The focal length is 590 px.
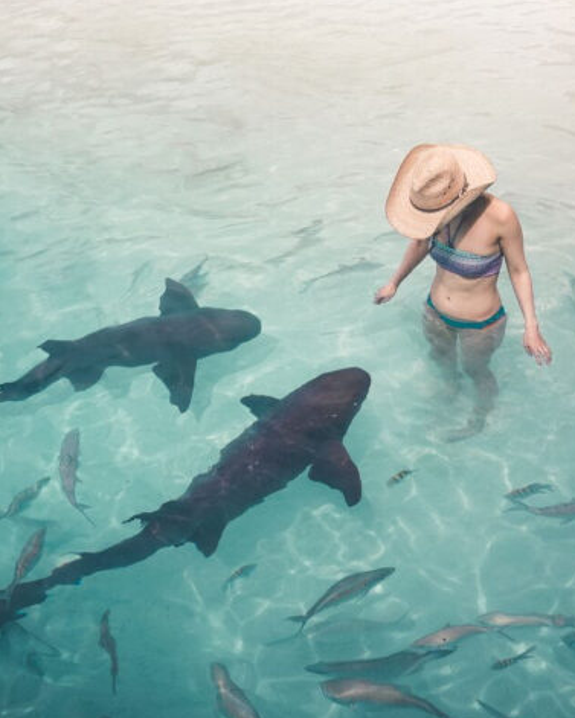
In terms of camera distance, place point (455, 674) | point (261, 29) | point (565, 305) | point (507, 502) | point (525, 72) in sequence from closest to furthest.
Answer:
point (455, 674), point (507, 502), point (565, 305), point (525, 72), point (261, 29)

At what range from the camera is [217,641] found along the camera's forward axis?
5347 mm

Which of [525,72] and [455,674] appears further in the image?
[525,72]

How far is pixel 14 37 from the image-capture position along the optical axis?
17798 mm

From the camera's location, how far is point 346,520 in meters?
6.11

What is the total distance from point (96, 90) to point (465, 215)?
12.8 metres

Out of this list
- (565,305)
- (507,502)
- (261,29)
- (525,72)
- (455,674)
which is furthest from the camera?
(261,29)

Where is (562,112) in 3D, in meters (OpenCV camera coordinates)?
(6.02, -5.40, 13.15)

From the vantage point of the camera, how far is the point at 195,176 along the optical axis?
447 inches

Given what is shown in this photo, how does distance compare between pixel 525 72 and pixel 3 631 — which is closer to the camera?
pixel 3 631

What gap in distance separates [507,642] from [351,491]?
1.85 meters

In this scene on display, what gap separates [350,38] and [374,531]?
15.6 m

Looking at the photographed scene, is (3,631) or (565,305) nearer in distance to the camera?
(3,631)

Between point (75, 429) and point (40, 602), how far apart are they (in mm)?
2105

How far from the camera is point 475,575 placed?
18.4 ft

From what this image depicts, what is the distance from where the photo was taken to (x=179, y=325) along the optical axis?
7.34 metres

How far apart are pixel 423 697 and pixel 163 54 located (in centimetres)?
1694

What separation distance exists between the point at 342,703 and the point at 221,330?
4377 mm

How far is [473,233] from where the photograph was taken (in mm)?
4843

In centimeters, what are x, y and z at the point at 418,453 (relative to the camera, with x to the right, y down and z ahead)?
(146, 106, 658)

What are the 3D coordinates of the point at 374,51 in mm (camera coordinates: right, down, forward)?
(2373, -8390, 16448)

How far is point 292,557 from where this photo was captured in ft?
19.3

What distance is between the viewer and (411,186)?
4587 millimetres
